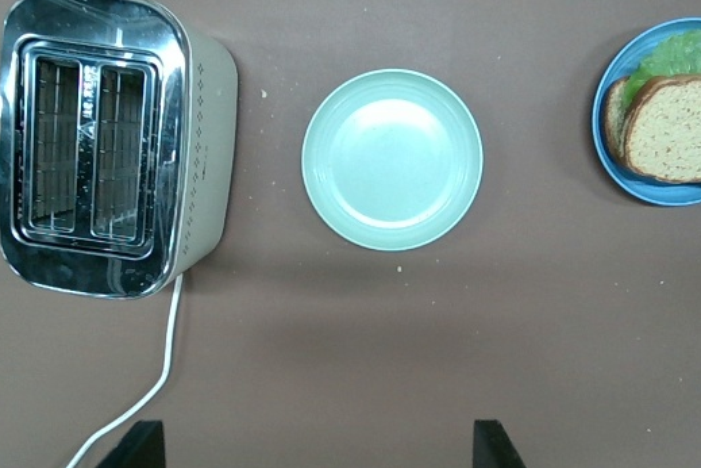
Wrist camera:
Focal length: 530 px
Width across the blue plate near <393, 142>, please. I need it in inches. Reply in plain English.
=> To fit around the blue plate near <393, 142>, the fingers should spread 7.8 inches.
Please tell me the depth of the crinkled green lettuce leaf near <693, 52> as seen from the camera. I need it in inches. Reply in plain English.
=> The crinkled green lettuce leaf near <693, 52> lies at roughly 21.2 inches from the camera.
